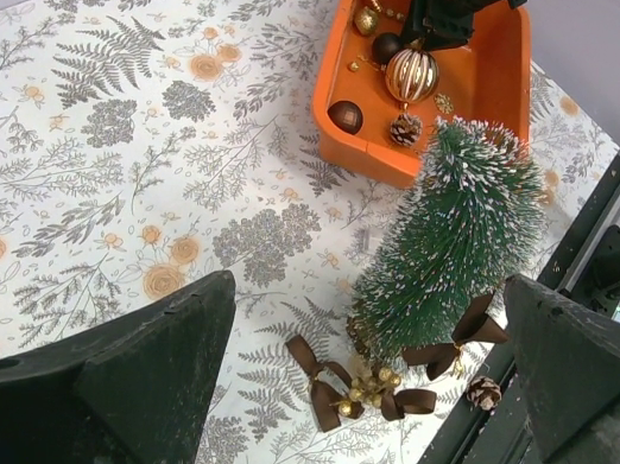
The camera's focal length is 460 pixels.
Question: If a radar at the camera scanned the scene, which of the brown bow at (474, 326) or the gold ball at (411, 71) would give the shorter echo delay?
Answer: the brown bow

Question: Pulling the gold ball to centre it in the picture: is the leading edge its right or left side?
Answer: left

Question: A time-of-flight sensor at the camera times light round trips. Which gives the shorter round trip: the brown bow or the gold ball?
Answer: the brown bow

